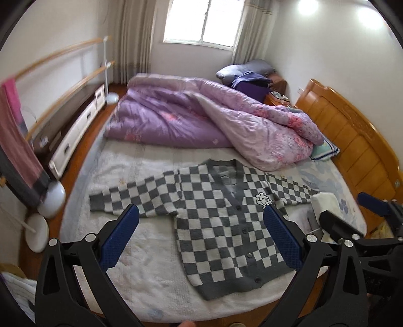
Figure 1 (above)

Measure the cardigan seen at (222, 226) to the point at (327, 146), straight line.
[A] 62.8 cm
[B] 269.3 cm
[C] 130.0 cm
[C] 130.0 cm
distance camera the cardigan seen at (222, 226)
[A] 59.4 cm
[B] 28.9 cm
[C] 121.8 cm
[A] 59.4 cm
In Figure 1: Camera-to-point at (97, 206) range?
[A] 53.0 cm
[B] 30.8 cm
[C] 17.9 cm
[A] 53.0 cm
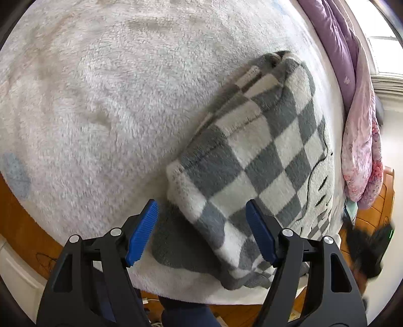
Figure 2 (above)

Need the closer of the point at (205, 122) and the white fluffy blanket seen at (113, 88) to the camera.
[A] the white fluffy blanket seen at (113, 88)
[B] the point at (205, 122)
[A] the white fluffy blanket seen at (113, 88)
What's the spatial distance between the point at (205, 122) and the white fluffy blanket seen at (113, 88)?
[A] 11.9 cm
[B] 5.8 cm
[A] 11.9 cm
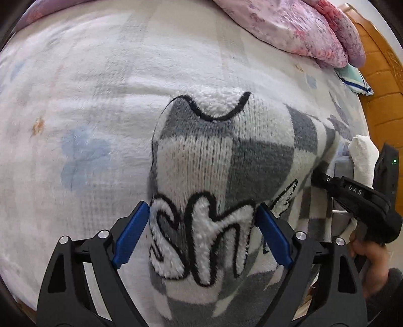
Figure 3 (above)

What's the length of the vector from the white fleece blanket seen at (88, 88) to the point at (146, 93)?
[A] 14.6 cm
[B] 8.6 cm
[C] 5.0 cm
[B] 8.6 cm
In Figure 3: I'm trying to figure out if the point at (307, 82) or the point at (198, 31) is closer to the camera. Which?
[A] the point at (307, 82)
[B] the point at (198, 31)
[B] the point at (198, 31)
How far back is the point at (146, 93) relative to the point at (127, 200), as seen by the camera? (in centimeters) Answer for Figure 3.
2.6 cm
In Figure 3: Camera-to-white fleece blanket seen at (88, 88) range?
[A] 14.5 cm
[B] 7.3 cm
[A] 14.5 cm
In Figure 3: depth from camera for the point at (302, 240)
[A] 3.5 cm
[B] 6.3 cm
[B] 6.3 cm
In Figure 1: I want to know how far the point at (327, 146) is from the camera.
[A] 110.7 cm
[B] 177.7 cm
[A] 110.7 cm
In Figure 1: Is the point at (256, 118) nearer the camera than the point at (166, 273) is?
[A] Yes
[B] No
[B] No
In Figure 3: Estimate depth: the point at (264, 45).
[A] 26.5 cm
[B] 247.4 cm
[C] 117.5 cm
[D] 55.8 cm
[A] 26.5 cm
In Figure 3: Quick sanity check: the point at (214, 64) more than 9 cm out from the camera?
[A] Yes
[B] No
[A] Yes
